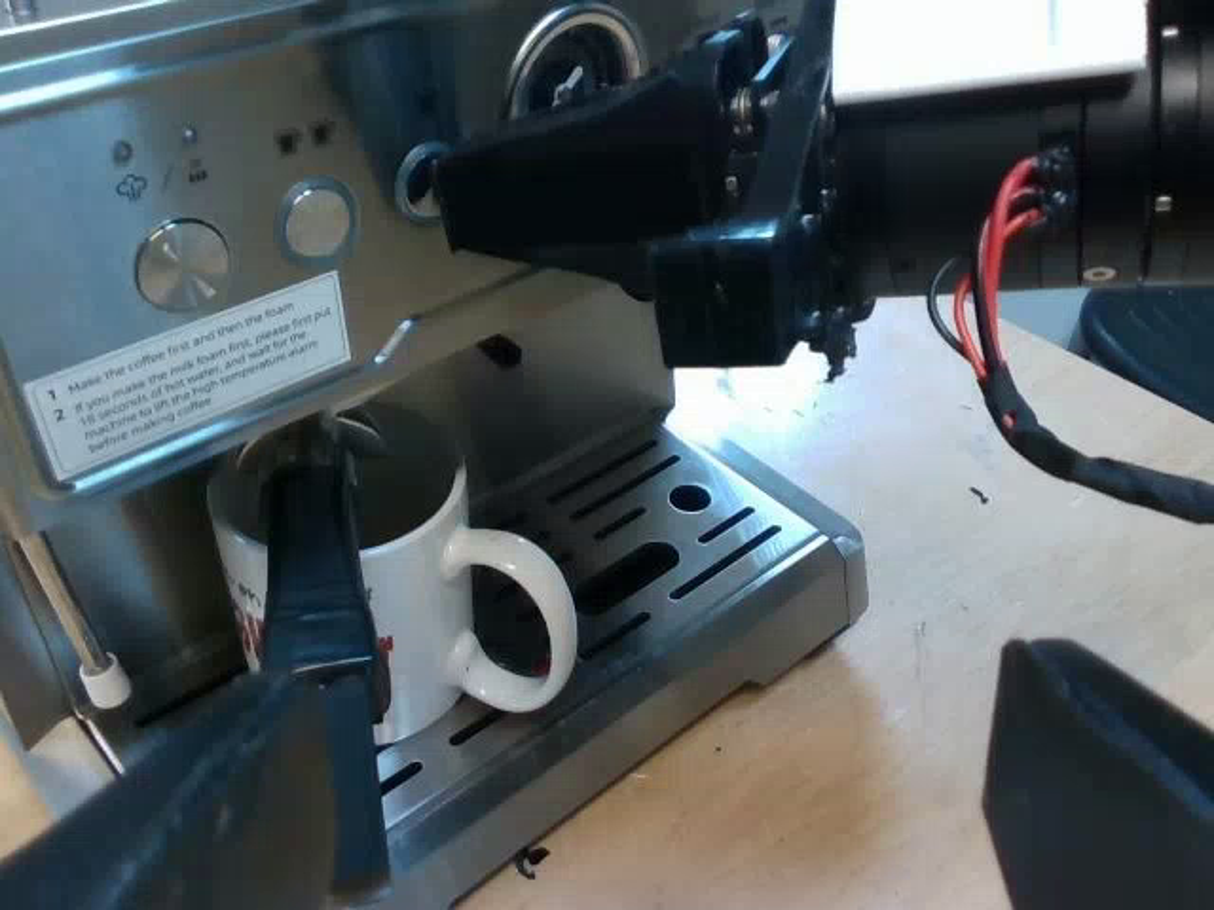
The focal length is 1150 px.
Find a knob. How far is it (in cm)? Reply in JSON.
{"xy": [184, 262], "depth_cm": 22.8}
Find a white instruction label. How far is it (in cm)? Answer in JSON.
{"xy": [200, 368], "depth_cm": 24.3}
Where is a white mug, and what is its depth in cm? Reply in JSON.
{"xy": [408, 569], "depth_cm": 35.5}
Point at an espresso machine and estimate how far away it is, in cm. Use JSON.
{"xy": [228, 114], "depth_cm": 21.9}
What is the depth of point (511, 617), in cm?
45.4
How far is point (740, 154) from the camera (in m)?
0.217
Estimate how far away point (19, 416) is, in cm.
22.1
